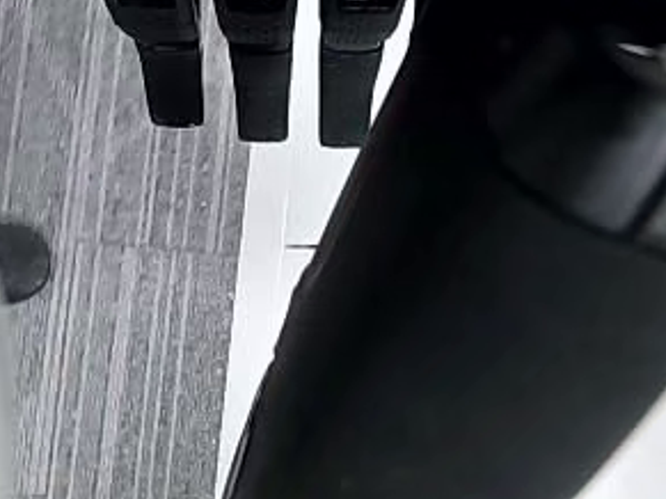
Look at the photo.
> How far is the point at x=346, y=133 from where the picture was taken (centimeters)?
That's 16.3cm.
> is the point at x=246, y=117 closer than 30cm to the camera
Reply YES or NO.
YES
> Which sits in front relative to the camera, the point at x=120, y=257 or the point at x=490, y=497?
That would be the point at x=490, y=497.
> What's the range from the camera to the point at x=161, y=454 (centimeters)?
63.5cm.
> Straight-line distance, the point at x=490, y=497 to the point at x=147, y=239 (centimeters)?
Best guess: 59.0cm.
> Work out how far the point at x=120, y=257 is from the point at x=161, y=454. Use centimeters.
I'd say 18.3cm.
